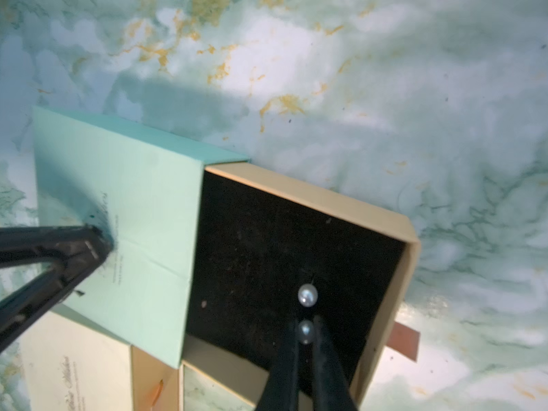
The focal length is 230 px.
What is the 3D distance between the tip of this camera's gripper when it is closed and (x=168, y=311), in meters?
0.058

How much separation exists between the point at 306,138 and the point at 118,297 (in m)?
0.114

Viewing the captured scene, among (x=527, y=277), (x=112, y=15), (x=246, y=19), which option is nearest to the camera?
(x=527, y=277)

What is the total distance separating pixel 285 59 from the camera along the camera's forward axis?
0.336ft

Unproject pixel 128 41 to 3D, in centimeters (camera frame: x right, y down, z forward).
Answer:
(-7.8, -8.4, 13.3)

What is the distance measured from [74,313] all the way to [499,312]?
0.206 metres

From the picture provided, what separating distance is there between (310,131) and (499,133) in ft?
0.238

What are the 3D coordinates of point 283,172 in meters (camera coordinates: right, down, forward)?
(0.006, -0.015, 0.112)

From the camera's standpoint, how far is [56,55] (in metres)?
0.155

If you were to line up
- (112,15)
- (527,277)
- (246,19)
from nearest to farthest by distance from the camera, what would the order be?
(527,277) < (246,19) < (112,15)

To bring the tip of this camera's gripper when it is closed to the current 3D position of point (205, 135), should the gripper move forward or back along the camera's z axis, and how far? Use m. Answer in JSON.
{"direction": "forward", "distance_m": 0.029}

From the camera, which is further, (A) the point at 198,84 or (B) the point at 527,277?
(A) the point at 198,84

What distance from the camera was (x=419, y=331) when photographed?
101 millimetres

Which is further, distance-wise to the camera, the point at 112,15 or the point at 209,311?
the point at 112,15

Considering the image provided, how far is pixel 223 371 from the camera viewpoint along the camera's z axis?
109mm

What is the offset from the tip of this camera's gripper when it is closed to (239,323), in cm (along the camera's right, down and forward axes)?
(-2.5, 0.1, 1.3)

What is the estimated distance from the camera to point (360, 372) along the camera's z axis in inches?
3.38

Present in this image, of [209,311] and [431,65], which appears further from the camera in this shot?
[209,311]

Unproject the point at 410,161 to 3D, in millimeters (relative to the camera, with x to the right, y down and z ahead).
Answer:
(57, -17, 90)

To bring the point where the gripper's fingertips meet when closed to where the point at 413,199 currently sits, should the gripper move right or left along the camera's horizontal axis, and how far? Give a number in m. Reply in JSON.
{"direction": "right", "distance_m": 0.049}

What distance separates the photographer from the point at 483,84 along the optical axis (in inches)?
3.03

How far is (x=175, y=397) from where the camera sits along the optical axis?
165 mm

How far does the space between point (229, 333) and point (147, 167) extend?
3.06 inches

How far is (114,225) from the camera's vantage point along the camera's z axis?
11.1cm

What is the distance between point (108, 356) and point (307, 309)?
4.28 inches

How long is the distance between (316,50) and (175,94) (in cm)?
7.7

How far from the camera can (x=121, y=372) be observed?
0.127 meters
